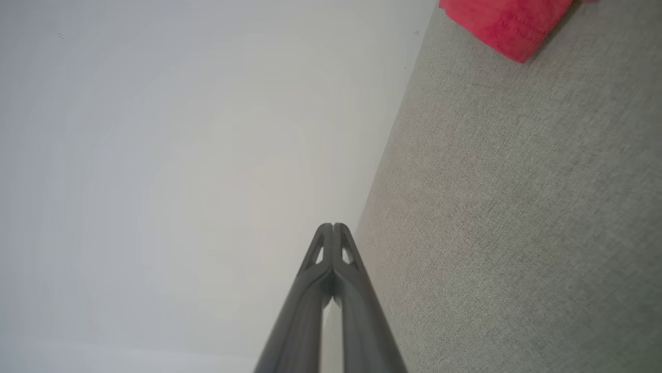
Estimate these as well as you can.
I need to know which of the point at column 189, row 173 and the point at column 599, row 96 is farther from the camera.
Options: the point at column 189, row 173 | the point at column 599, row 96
the point at column 189, row 173
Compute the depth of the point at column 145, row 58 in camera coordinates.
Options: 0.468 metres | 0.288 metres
0.468 metres
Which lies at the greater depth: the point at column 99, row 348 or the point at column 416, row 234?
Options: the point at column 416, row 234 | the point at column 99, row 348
the point at column 99, row 348
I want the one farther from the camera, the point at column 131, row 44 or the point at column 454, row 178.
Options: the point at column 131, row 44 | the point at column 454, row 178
the point at column 131, row 44
